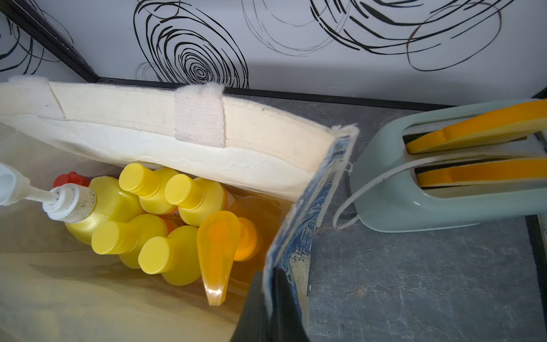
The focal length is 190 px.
**Question:** Please verify whether the lens is less than 5 centimeters from point (253, 285).
**Answer:** No.

**Question:** Tell me the distance from the camera to point (298, 316). A rough figure will do. Tell me briefly.
**Answer:** Point (298, 316) lies at roughly 6 centimeters from the camera.

**Question:** Give me the depth of point (290, 63). A rough figure will do. Tell me briefly.
**Answer:** Point (290, 63) has a depth from the camera of 46 centimeters.

**Question:** Where along the depth axis is point (461, 18), counting from the camera? A rough figure will do. Tell me briefly.
**Answer:** The distance from the camera to point (461, 18) is 30 centimeters.

**Question:** As seen in the photo, which lies farther from the camera: point (103, 202) or point (146, 134)? Answer in a sentence.
**Answer:** Of point (103, 202) and point (146, 134), the more remote from the camera is point (103, 202).

**Question:** depth of point (196, 191)
A rough figure will do. Tell me briefly.
**Answer:** Point (196, 191) has a depth from the camera of 18 centimeters.

